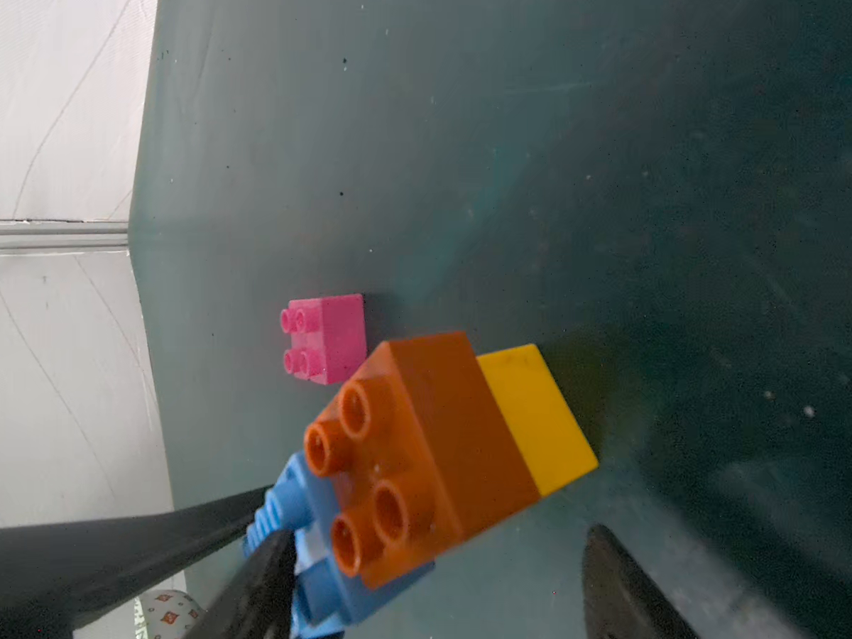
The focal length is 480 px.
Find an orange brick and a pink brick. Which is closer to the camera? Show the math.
Orange brick: pixel (410, 444), depth ≈ 8.1 cm
Pink brick: pixel (325, 322), depth ≈ 18.8 cm
Comparison: 8.1 < 18.8
Answer: orange brick
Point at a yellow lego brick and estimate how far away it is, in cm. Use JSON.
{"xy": [543, 426], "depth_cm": 11.4}
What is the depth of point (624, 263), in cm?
10.8
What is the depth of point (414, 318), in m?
0.170
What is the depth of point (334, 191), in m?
0.213
